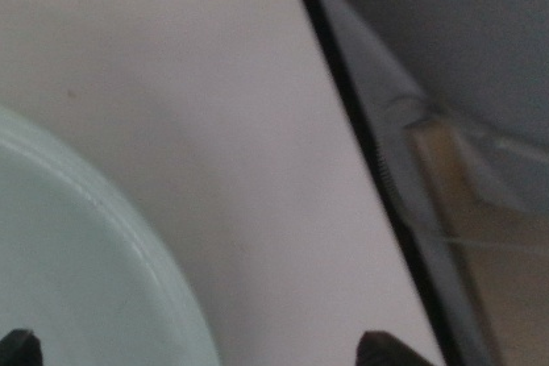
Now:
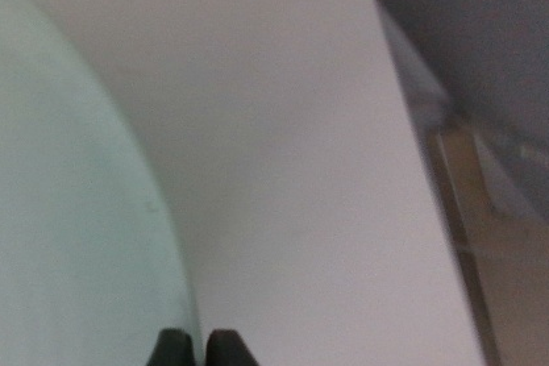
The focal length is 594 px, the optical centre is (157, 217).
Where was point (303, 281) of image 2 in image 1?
[253, 295]
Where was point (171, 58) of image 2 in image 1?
[100, 76]
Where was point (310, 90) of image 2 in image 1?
[243, 100]
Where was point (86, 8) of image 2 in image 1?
[9, 31]
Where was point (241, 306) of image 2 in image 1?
[192, 325]
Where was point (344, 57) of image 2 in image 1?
[274, 64]
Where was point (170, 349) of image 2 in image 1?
on the gripper
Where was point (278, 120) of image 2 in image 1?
[213, 132]
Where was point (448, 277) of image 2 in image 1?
[399, 281]
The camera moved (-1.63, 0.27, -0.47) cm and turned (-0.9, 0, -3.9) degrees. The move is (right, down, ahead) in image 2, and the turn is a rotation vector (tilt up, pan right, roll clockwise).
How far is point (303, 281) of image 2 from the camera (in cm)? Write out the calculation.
Same point in image 1: (253, 295)
Lens distortion: small
Without the rotation = (253, 295) rotated by (0.9, 0, 3.9) degrees = (248, 292)
Disparity in x = 248 - 303 = -55 px
Pixels from centre = 248 - 157 = 91 px
Depth = (focal length * move right - pixels from centre * move ahead) / disparity = (594 * (-1.63) - 91 * (-0.47)) / (-55) = (-968.22 - (-42.77)) / (-55) = -925.45 / (-55) = 16.8 cm
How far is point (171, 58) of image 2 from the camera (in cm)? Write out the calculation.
Same point in image 1: (100, 76)
Lens distortion: small
Without the rotation = (100, 76) rotated by (0.9, 0, 3.9) degrees = (110, 63)
Disparity in x = 110 - 171 = -61 px
Pixels from centre = 110 - 157 = -47 px
Depth = (focal length * move right - pixels from centre * move ahead) / disparity = (594 * (-1.63) - (-47) * (-0.47)) / (-61) = (-968.22 - 22.09) / (-61) = -990.31 / (-61) = 16.2 cm
